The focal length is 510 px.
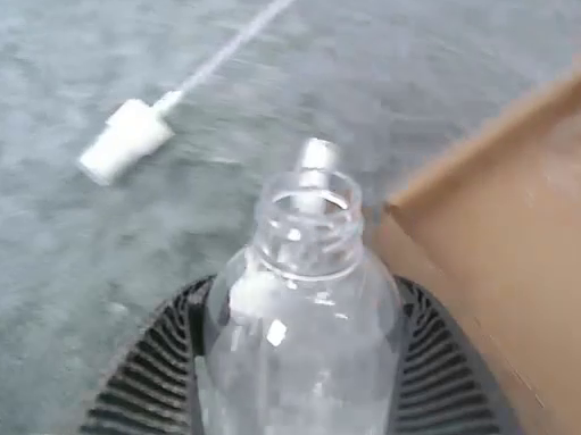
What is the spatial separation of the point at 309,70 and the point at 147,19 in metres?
0.094

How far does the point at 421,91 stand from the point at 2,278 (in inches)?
9.00

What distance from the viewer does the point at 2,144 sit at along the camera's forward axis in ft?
0.870

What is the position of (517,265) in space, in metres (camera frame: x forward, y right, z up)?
(0.255, 0.116, -0.024)

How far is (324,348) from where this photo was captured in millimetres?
113

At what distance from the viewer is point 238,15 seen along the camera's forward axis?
0.291 m

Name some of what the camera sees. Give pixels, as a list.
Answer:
- clear bottle (300,311)

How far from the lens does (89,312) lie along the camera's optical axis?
0.795 feet

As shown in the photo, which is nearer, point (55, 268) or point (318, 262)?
point (318, 262)

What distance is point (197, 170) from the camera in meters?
0.263

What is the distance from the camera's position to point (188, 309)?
11.4 cm

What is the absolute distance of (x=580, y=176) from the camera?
0.271 metres

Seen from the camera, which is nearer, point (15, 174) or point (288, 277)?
point (288, 277)

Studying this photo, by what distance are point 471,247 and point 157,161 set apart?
0.164m

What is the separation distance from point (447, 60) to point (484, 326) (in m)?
0.150

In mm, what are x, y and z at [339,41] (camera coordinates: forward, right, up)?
(288, 28, 100)

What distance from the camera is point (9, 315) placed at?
0.242m
